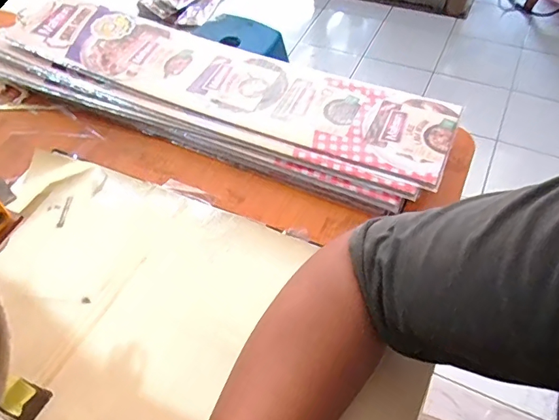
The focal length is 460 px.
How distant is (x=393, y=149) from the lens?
0.471 m

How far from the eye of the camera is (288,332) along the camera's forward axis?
0.296 m

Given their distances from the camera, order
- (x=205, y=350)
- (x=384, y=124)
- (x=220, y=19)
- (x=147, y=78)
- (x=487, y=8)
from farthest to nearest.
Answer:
(x=487, y=8) > (x=220, y=19) > (x=147, y=78) > (x=384, y=124) > (x=205, y=350)

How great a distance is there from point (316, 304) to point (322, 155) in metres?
0.206

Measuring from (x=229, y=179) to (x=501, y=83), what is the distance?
2348 mm

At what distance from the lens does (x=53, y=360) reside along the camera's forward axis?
0.380m

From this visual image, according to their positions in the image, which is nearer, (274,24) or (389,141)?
(389,141)

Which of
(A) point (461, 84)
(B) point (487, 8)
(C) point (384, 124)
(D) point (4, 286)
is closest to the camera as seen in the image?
(D) point (4, 286)

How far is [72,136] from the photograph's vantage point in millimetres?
552

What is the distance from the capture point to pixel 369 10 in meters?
2.240

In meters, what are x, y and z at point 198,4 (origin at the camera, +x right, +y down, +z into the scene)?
(-0.388, -0.983, 2.186)

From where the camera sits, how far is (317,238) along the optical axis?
1.480 ft

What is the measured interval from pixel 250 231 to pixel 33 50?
372 mm

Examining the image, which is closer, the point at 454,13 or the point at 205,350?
the point at 205,350

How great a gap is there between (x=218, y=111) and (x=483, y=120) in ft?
4.519

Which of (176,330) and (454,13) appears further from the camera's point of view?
(454,13)

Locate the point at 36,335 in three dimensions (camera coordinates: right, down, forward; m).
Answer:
(-0.212, 0.110, 0.395)

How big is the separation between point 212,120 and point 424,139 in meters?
0.230

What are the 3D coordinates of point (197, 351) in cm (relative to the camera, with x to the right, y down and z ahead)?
(-7.0, 12.0, 38.6)

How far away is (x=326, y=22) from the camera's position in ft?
7.341

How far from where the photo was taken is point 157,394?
0.366m

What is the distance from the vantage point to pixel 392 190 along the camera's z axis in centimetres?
44.4

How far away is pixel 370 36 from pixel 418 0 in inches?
12.62
